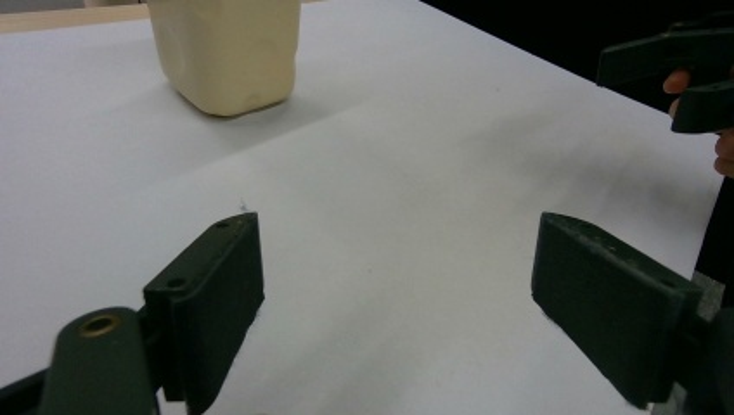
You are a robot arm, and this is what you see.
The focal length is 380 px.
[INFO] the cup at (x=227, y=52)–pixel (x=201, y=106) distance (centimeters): 5
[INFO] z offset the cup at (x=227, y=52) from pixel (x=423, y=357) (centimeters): 6
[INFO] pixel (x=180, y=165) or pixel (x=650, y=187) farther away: pixel (x=650, y=187)
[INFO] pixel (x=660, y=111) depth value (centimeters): 47
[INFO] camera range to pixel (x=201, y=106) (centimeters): 27
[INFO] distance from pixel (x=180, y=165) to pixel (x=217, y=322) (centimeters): 20
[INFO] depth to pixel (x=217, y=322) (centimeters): 7
